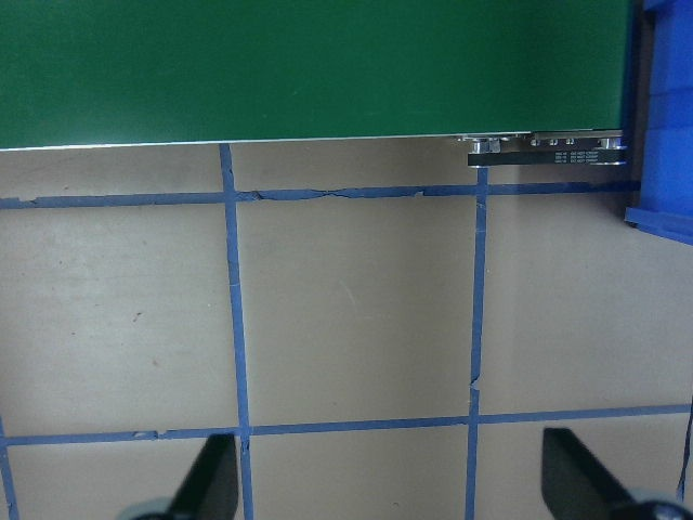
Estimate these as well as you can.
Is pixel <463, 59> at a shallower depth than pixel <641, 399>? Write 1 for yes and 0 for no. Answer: 1
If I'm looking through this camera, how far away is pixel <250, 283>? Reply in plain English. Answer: The scene depth at pixel <250, 283> is 48.7 cm.
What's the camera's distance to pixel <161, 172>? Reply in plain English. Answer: The distance between the lens and pixel <161, 172> is 46.0 cm.
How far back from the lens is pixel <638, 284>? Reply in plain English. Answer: The depth of pixel <638, 284> is 50.7 cm.
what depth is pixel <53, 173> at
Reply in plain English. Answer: In this image, the depth of pixel <53, 173> is roughly 45.5 cm.
